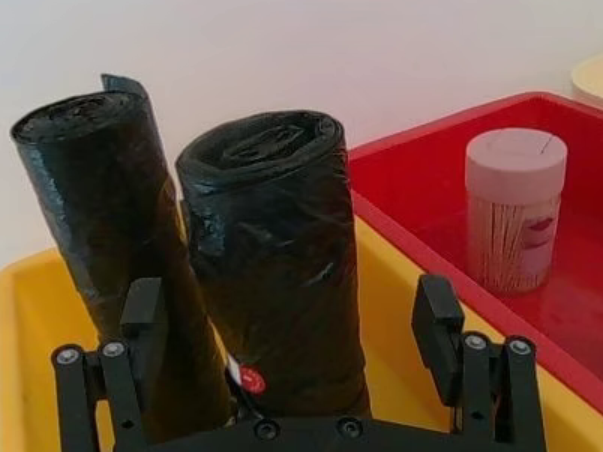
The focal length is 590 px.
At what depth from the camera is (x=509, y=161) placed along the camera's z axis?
343mm

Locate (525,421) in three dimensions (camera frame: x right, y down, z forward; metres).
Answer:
(0.053, 0.046, 0.140)

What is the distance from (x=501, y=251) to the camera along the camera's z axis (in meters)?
0.365

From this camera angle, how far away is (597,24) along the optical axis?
527 millimetres

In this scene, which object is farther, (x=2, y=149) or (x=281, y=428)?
(x=2, y=149)

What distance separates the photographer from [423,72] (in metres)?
0.481

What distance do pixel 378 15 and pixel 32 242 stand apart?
305 millimetres

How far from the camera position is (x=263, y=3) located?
40.6 cm

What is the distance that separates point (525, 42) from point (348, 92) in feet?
0.545

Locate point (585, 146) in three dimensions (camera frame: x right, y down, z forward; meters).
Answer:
(0.204, -0.057, 0.429)

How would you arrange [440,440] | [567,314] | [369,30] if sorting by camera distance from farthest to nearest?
1. [369,30]
2. [567,314]
3. [440,440]

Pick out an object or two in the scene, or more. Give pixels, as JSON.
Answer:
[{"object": "garbage bag", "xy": [272, 256]}]

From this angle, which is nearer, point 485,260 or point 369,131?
point 485,260

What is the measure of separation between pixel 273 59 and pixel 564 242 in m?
0.246

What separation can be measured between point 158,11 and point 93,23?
0.137 ft

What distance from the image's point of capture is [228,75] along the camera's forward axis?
0.420 meters

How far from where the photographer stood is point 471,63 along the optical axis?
49.4 centimetres

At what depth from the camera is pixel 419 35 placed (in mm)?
464
